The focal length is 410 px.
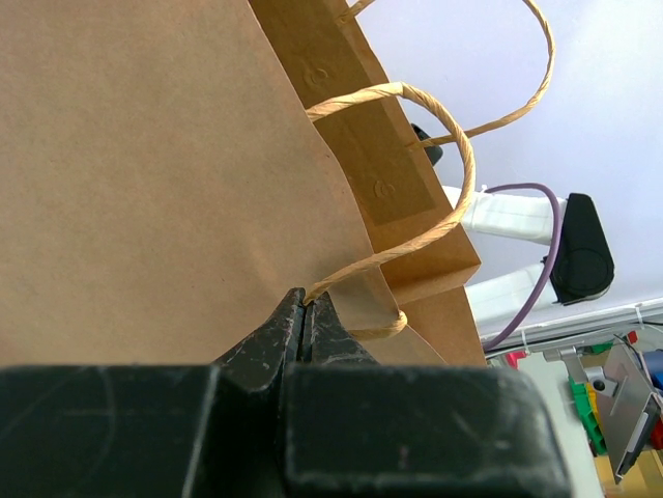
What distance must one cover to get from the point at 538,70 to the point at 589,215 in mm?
317

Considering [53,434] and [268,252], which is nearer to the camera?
[53,434]

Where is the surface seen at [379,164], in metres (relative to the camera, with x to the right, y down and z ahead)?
(0.032, -0.050, 0.231)

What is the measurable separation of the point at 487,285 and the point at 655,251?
1.562ft

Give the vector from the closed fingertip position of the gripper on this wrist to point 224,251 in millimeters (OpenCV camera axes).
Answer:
(-33, -17, 6)

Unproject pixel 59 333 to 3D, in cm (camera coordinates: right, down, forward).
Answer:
(-12.6, 3.8, 19.2)

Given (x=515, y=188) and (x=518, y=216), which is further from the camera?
(x=515, y=188)

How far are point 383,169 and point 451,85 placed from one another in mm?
569

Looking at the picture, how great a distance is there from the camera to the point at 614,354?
2.933ft

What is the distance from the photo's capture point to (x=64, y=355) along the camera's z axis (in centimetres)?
20.0

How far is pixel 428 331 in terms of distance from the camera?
23.2 centimetres

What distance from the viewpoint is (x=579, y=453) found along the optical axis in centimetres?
217.6

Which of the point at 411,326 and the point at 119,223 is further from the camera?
the point at 411,326

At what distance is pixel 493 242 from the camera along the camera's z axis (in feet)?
2.700

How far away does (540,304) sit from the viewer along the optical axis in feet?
1.712

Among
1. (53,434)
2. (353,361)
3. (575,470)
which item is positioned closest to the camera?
(53,434)

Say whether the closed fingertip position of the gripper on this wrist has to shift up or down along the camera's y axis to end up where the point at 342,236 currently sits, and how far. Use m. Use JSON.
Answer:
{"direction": "up", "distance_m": 0.023}

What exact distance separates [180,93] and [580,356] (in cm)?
104.5

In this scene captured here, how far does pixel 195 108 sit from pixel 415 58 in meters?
0.675

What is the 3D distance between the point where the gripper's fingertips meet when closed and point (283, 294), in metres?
0.017

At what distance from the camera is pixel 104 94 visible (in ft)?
0.424

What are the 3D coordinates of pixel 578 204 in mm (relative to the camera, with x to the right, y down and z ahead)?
(314, -59, 495)

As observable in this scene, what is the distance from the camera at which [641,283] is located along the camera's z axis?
31.89 inches

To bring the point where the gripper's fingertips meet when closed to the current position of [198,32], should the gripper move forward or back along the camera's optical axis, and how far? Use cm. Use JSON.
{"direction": "back", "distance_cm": 3.2}

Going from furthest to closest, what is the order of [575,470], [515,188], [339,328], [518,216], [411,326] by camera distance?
[575,470]
[515,188]
[518,216]
[411,326]
[339,328]

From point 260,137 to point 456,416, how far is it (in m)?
0.117

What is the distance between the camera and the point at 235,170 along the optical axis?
139mm
